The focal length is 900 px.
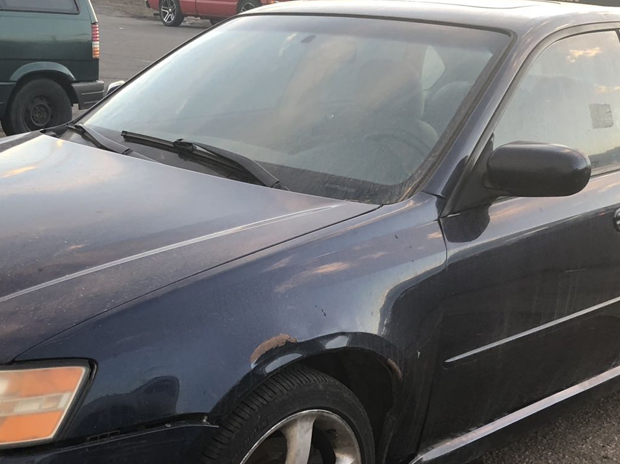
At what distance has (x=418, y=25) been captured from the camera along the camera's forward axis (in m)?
3.15

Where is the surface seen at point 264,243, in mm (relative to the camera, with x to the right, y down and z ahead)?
(-115, 30, 2240)

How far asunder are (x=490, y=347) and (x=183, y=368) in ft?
3.75

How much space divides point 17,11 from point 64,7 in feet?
1.70

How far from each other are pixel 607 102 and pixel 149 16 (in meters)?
26.9

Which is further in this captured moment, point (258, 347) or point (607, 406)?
point (607, 406)

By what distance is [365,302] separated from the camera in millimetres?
2291

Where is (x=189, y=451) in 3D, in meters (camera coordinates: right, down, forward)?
(-0.26, 0.47, 1.90)

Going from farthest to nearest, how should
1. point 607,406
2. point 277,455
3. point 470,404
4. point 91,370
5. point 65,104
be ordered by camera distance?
1. point 65,104
2. point 607,406
3. point 470,404
4. point 277,455
5. point 91,370

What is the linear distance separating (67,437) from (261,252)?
0.68m

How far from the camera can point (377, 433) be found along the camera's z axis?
2.51m

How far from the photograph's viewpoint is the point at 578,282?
3.00m

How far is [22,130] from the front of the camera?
794cm

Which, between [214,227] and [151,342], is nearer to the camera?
[151,342]

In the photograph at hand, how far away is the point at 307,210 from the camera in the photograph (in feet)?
8.14

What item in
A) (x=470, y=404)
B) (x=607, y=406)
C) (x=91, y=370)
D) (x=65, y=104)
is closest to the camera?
(x=91, y=370)

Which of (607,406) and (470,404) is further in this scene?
(607,406)

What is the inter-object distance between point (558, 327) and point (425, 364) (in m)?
0.68

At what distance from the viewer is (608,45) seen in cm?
337

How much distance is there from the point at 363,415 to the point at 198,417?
2.00ft

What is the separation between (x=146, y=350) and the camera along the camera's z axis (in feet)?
6.11

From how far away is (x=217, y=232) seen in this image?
2290mm

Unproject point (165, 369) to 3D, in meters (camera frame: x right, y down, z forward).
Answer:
(-0.31, 0.29, 1.87)
